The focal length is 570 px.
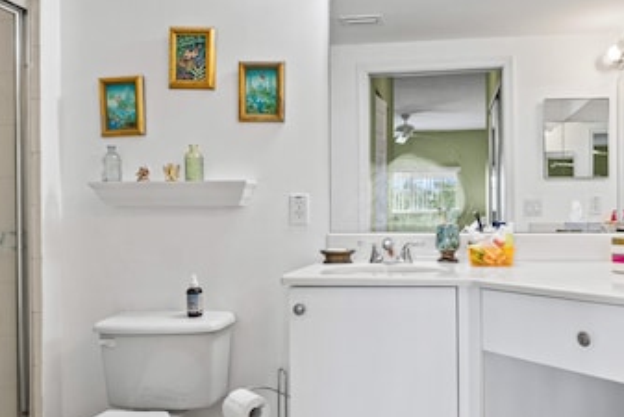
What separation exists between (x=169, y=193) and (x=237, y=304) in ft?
1.49

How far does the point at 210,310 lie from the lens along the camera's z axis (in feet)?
6.94

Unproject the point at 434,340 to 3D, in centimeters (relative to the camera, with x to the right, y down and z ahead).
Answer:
(32, 34, 143)

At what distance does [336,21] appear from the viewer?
6.66 feet

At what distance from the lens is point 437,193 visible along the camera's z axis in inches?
76.8

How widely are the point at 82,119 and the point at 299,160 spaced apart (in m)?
0.82

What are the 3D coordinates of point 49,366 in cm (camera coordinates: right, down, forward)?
(-91, 56, 221)

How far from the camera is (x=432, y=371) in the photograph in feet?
4.69

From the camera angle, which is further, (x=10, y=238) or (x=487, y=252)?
(x=10, y=238)

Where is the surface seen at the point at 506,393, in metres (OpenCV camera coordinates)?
(0.50, 0.48, 1.41)

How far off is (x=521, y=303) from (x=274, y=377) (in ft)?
3.45

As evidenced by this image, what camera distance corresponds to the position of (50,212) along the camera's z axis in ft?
7.31

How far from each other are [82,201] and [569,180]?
68.4 inches

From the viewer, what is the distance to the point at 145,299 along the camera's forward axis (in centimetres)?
219

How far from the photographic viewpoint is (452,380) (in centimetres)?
141

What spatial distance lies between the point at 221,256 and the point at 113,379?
51 cm

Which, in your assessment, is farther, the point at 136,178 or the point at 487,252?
the point at 136,178

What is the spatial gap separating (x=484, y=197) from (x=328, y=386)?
0.84 meters

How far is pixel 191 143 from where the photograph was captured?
215cm

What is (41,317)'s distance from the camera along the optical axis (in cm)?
220
